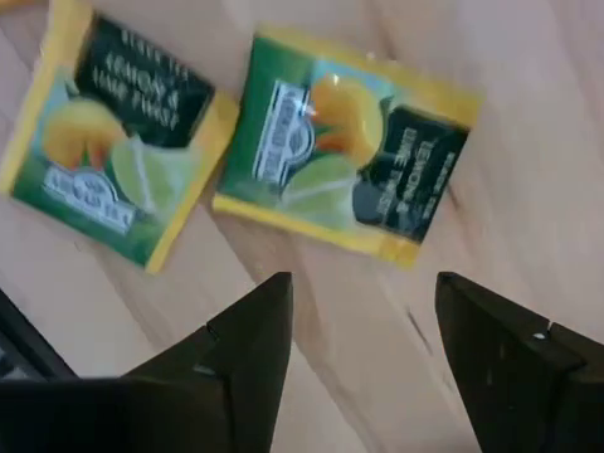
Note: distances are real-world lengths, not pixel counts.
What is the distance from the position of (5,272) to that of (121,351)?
0.185ft

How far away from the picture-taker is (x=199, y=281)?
0.554ft

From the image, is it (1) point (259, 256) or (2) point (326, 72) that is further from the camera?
(1) point (259, 256)

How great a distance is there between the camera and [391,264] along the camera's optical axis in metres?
0.157

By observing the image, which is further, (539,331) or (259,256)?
(259,256)

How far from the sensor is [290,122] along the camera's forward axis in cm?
13.7

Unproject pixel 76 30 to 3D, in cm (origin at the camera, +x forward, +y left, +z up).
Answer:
(13.6, 7.2, 6.3)

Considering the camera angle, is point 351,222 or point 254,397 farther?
point 351,222

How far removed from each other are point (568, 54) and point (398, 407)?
0.508 feet

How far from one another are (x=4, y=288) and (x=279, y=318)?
151 mm

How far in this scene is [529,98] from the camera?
0.130m

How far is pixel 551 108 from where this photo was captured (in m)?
0.130

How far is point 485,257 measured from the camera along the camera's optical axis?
0.152 m

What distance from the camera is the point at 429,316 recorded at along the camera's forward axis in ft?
0.537

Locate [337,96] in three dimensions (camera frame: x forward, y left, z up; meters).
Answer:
(0.133, -0.012, 0.043)

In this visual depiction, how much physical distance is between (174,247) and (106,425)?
0.429 feet

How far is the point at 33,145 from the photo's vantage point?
15.1cm

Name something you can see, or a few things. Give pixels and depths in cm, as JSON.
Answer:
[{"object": "neighbour", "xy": [116, 131], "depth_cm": 14.4}]
